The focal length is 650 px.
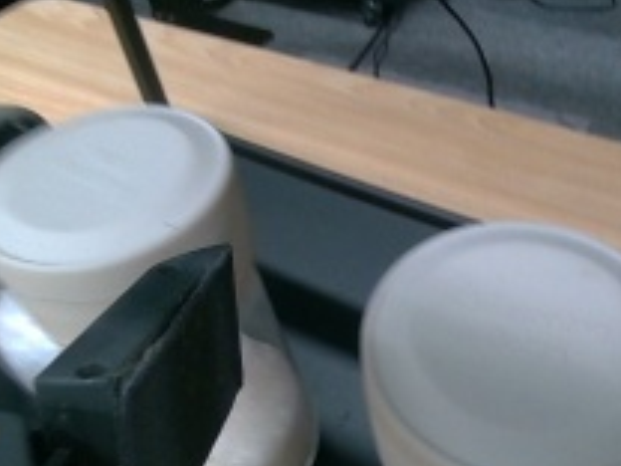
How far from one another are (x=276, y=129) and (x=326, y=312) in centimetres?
15.0

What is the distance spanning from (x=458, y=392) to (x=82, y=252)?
0.076 m

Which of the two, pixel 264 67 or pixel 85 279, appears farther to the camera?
pixel 264 67

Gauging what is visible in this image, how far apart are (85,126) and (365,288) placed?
162 millimetres

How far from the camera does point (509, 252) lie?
11.0 centimetres

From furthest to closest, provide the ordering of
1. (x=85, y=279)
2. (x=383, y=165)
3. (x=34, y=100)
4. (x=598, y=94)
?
(x=598, y=94), (x=34, y=100), (x=383, y=165), (x=85, y=279)

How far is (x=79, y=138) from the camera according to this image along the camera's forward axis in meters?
0.147

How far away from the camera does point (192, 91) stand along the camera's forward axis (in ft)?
1.421

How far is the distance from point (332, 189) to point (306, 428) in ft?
0.494

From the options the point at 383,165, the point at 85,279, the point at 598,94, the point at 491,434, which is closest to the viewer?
the point at 491,434

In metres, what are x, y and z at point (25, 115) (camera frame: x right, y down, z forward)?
(-0.086, -0.036, 0.215)

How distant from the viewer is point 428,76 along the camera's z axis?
161.5cm

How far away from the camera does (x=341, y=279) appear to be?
0.960 ft

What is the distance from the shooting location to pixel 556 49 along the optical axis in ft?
5.363

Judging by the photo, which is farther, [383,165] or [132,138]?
[383,165]

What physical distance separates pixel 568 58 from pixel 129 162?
1.676m

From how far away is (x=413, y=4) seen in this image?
1.890 m

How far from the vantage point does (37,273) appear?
0.436 ft

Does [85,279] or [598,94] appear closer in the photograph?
[85,279]

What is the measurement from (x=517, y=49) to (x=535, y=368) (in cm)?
171.7

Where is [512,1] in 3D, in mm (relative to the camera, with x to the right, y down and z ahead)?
(591, -680, 1839)

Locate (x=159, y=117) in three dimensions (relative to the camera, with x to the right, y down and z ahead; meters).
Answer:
(-0.032, -0.025, 0.149)

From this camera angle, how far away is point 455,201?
32.9 cm
